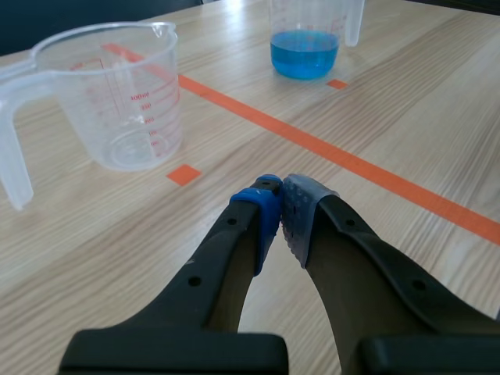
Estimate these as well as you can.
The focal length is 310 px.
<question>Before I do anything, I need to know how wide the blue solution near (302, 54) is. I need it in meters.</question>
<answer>Roughly 0.051 meters.</answer>
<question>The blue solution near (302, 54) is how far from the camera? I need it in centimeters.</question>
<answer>It's roughly 33.0 centimeters from the lens.</answer>
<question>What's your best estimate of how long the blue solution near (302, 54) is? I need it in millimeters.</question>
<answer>Maybe 73 millimeters.</answer>
